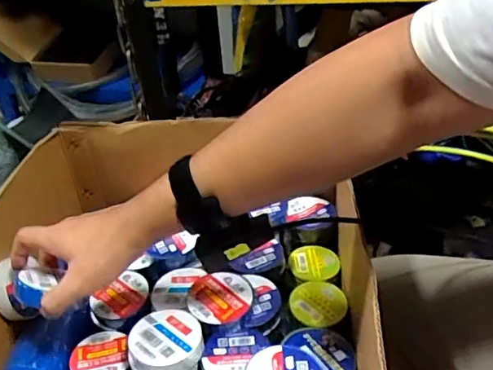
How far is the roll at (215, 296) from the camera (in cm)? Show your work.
Edges: (187, 298), (253, 298)
Physical size ≈ 6.8 cm
Size in the image = 253 − 187 = 66 px
Focal length ≈ 520 px
Depth = focal length × physical size / size in the image = 520 × 6.8 / 66 = 53.6 cm
